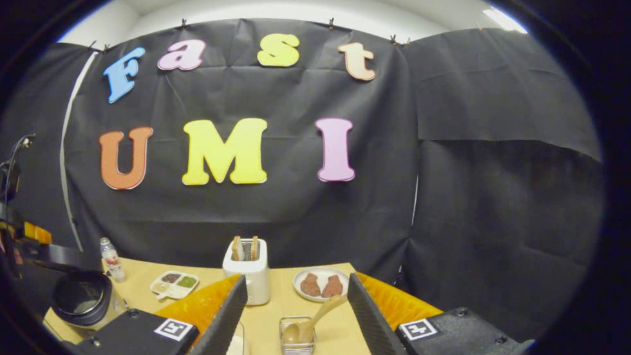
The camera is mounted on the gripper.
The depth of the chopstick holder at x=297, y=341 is 31.4 cm.
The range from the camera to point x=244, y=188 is 82.0 cm.
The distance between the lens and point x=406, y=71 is 101.9 cm.
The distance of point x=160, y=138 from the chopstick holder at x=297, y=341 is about 96.1 cm.
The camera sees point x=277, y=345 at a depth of 33.8 cm.
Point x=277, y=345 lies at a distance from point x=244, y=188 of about 66.6 cm.
